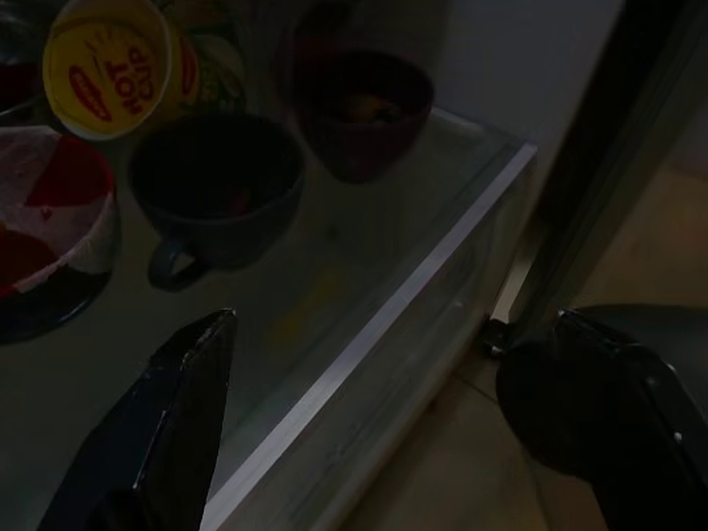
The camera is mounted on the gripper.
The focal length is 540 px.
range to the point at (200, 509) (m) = 0.085
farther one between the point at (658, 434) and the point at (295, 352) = point at (295, 352)
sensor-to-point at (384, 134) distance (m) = 0.369
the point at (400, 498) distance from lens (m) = 0.678
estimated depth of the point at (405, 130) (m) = 0.374
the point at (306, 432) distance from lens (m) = 0.330
